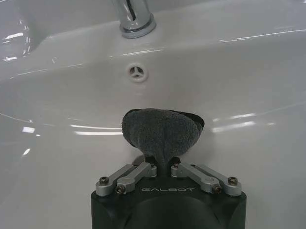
Tell which is farther away: the washbasin @ (252, 76) or the towel @ (162, 132).
washbasin
From where this photo was taken, how far away is the spot at (106, 34)? Measure in metres. Just the number.
0.286
depth from camera for the spot at (69, 221)
Measure in metres. Just the number.
0.244
I need to know if the spot at (254, 27) is closer than 0.16 m to the camera. Return a boolean.
false
The spot at (304, 196): more than 0.3 m from the lens or not? Return a boolean.
false
What's the distance from my viewpoint to the spot at (156, 131)? Measure in metres. Just the number.
0.168
What distance is the spot at (10, 224) from the camera at? Measure in metres. Just the number.
0.257
